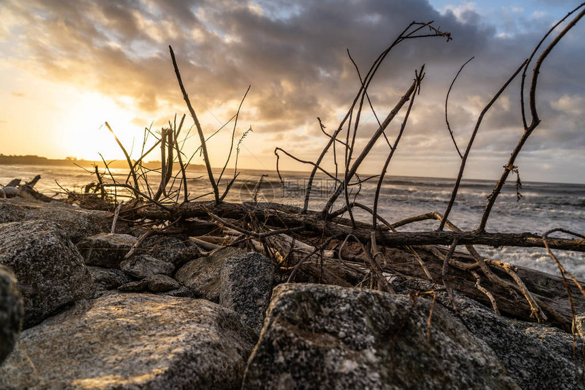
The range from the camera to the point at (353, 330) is 1.12 metres.
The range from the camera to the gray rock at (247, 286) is 1.97 metres.
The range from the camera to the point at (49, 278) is 1.48 metres.
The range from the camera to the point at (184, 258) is 2.71 metres.
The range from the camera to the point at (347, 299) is 1.19 metres.
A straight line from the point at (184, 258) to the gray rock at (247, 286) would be 0.94 metres long.
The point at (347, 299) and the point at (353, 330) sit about 0.11 metres from each other.
